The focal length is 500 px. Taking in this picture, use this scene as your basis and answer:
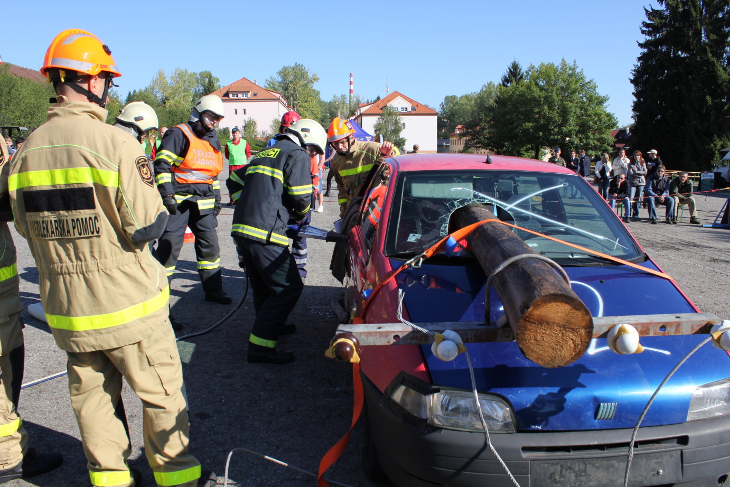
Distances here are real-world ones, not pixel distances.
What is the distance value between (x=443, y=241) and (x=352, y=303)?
1.10 m

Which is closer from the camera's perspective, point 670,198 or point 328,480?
point 328,480

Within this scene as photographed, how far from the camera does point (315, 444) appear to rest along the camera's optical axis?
280 cm

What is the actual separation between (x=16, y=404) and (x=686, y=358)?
3052mm

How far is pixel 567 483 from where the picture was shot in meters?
1.80

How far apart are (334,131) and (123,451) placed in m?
4.01

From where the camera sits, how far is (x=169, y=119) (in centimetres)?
5512

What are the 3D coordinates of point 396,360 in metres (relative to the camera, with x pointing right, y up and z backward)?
(0.14, -0.50, -2.12)

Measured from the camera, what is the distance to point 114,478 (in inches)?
87.1

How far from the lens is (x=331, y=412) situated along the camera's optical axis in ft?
10.3

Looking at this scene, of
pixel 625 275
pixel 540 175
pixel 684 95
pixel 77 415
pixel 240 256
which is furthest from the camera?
pixel 684 95

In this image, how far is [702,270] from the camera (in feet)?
23.2

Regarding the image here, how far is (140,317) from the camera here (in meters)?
2.10

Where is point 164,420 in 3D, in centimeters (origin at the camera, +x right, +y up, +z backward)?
(-88, -77, -218)

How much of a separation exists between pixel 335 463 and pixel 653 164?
1525cm

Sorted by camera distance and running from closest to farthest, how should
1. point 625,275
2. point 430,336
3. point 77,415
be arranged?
1. point 430,336
2. point 77,415
3. point 625,275

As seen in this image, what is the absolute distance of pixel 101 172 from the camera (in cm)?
198

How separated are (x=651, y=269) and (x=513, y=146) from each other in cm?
6043

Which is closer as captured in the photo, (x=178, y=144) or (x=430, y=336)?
(x=430, y=336)

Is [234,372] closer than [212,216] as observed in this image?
Yes

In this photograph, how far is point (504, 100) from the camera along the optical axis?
62188mm

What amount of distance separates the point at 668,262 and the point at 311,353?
245 inches

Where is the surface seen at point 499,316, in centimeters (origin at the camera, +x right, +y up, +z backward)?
(58, -32, -216)
